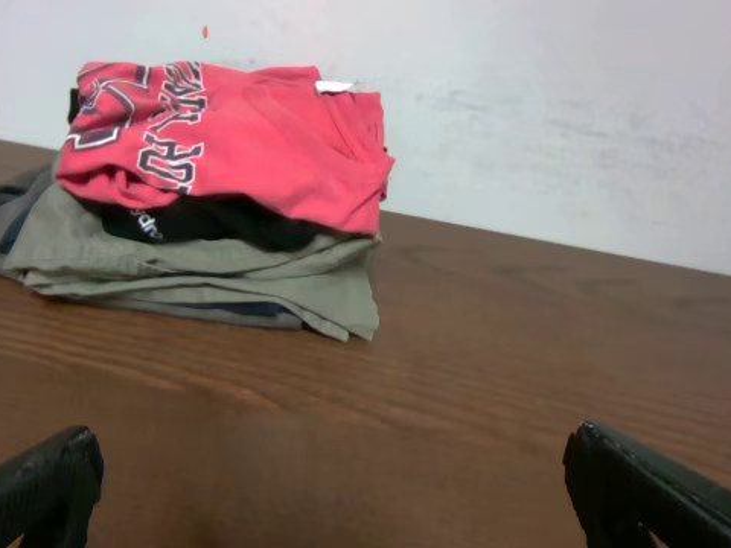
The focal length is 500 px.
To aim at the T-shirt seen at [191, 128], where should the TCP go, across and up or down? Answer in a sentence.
0.107 m to the left and 0.009 m up should do it.
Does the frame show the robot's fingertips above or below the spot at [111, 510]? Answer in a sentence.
In the frame, the robot's fingertips are above the spot at [111, 510].
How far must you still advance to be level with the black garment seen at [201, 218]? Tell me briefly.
Estimated 0.273 m.
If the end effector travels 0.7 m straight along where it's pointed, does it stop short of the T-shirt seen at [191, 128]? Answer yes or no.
no
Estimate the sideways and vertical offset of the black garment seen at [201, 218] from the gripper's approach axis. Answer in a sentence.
The in-plane displacement from the gripper axis to the black garment seen at [201, 218] amounts to 0.098 m to the left and 0.051 m down.
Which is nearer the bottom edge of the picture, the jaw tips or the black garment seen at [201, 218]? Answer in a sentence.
The jaw tips are nearer the bottom of the picture than the black garment seen at [201, 218].
